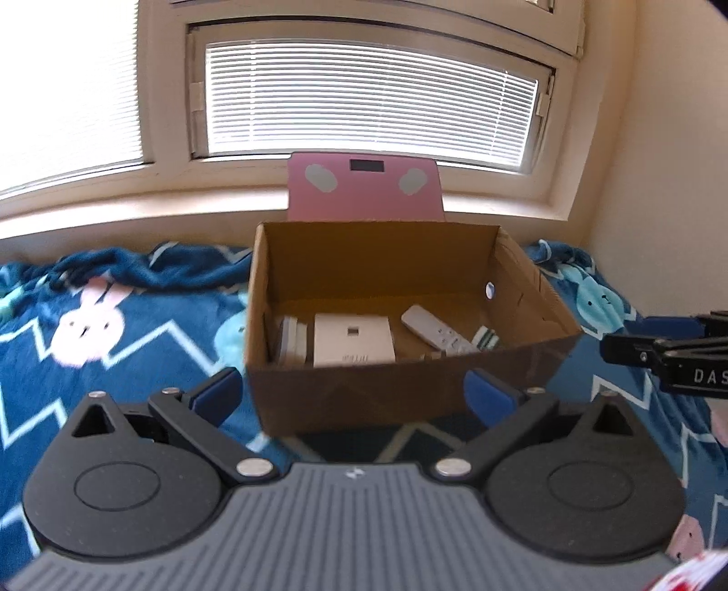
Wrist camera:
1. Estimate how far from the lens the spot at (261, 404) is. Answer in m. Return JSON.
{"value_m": 0.277}
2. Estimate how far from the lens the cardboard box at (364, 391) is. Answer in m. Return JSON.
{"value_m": 0.281}
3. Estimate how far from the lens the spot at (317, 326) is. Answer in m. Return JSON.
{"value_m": 0.384}
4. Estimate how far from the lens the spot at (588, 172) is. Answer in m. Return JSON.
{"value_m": 0.564}
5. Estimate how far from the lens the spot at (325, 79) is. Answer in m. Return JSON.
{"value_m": 0.512}
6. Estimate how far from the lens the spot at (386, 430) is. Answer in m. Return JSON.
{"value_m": 0.343}
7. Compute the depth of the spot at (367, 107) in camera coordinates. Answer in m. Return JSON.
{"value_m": 0.556}
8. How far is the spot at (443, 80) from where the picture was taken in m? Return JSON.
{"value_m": 0.535}
